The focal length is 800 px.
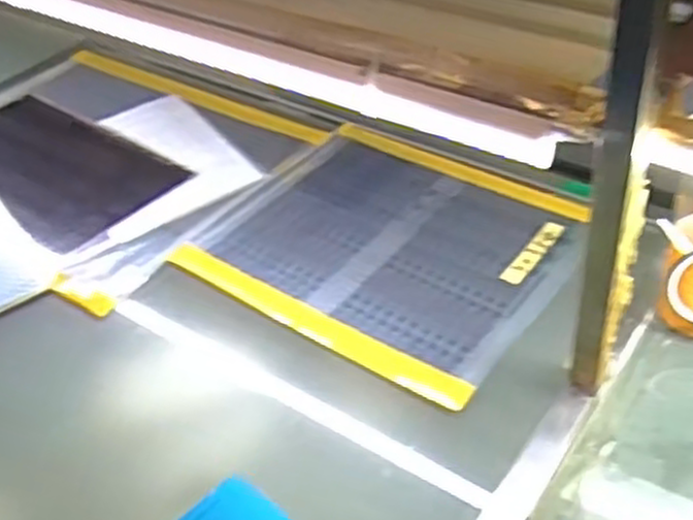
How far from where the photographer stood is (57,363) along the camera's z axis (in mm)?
869

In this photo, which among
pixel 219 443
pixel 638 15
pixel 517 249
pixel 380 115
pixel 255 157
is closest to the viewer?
pixel 638 15

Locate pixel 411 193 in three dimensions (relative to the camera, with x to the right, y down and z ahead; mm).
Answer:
(84, -85, 1019)

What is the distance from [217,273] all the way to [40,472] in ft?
0.969

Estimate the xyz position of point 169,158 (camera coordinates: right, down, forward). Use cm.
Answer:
(-25.5, -14.7, 116.7)

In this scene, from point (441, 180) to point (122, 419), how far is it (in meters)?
0.489

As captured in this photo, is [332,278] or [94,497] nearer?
[94,497]

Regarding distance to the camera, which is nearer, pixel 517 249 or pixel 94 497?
pixel 94 497

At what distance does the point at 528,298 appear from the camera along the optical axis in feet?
2.887

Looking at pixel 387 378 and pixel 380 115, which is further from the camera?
pixel 387 378

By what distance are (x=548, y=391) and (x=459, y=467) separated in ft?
0.392

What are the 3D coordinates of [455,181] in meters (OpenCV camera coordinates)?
(0.142, -0.103, 1.032)

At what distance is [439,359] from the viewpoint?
0.822 m

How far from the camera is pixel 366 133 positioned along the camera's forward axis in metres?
1.138

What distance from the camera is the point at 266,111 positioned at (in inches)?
48.05

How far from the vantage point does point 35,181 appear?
141.5 centimetres

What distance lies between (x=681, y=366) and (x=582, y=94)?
37.3cm

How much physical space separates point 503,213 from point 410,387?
27.9cm

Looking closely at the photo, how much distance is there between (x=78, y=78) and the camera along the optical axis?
134.9 centimetres

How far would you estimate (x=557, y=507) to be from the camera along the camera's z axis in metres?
0.681

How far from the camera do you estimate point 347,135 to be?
3.730 ft

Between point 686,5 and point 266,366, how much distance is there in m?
0.539

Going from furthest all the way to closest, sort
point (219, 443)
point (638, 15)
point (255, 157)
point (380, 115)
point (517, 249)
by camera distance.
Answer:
point (255, 157), point (517, 249), point (219, 443), point (380, 115), point (638, 15)
